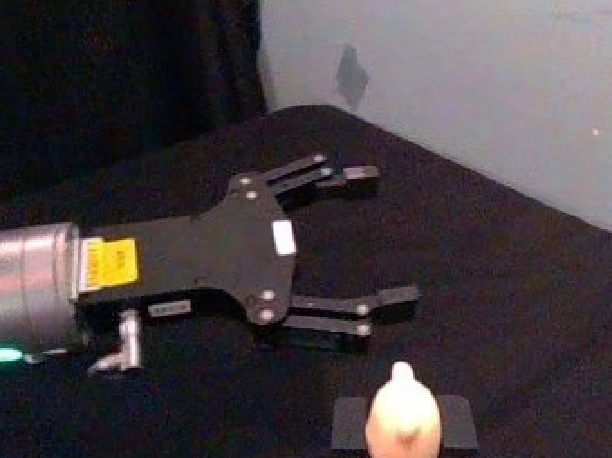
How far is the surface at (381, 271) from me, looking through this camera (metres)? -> Roughly 0.530 metres
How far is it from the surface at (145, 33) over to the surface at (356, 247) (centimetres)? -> Roughly 48.2 centimetres
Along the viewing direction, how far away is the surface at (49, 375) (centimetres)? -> Roughly 48.4 centimetres
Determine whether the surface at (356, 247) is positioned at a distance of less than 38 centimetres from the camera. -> No
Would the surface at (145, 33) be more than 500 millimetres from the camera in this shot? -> Yes
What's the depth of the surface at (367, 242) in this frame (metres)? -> Roughly 0.568 metres
